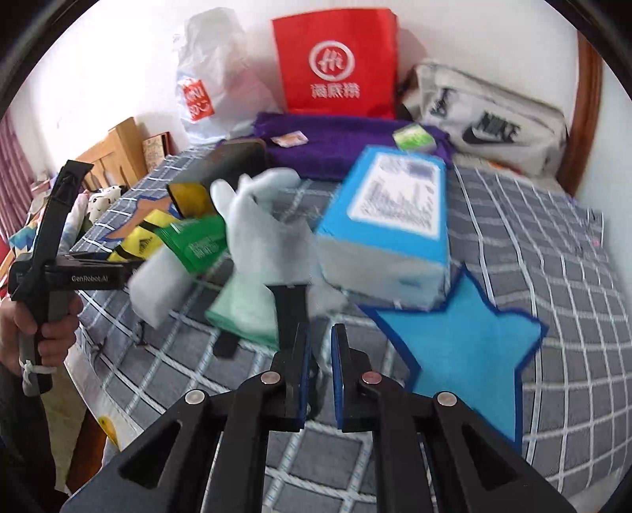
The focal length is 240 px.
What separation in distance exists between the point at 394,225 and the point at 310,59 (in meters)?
0.416

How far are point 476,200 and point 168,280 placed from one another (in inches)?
13.52

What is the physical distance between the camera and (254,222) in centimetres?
18.2

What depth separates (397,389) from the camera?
0.072 m

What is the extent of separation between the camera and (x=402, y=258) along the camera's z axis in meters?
0.143

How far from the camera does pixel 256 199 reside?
19.1 cm

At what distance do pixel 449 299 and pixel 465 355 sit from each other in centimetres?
4.9

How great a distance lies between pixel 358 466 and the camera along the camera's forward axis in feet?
0.346

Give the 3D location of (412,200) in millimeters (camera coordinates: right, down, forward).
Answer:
(70, -52, 171)

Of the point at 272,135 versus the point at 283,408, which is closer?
the point at 283,408

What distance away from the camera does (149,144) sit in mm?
680

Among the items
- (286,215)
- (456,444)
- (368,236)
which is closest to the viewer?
(456,444)

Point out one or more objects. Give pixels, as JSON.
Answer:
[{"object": "blurred white glove", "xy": [273, 233]}]

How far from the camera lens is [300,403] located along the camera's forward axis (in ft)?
0.234

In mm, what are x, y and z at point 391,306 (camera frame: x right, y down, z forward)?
(53, 29, 177)

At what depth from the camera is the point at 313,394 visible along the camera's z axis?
14.2 centimetres

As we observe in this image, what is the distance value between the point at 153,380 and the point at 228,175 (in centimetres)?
21.9

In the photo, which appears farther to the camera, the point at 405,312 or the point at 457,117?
the point at 457,117
